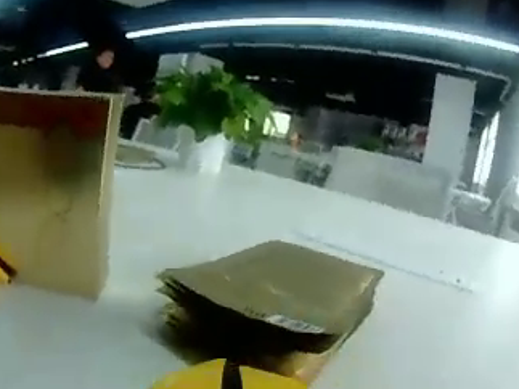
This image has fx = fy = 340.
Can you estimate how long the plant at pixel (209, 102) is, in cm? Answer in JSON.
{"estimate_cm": 32.1}
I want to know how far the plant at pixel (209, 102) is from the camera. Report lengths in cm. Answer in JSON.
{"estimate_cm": 90.4}
